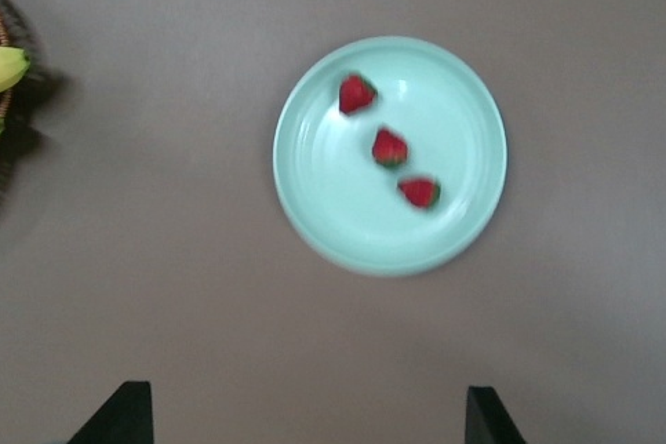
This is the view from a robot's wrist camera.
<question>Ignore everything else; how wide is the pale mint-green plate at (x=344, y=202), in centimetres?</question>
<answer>19.8 centimetres</answer>
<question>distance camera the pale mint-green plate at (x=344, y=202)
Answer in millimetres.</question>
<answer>482 millimetres</answer>
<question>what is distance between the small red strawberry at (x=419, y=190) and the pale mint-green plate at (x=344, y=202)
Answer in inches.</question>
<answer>2.8 inches</answer>
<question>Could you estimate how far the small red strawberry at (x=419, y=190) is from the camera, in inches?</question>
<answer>17.7 inches</answer>
